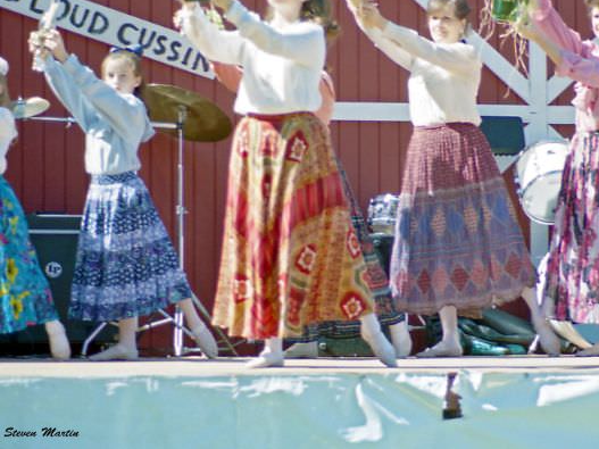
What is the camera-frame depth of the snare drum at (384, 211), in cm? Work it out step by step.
Edges: (383, 193), (383, 235)
Real size across the line of sight ≈ 22.2 cm
Apparent size = 235 - 193 = 42 px
Focal length ≈ 2720 px
Depth = focal length * real size / apparent size = 2720 * 22.2 / 42 = 1437.7 cm
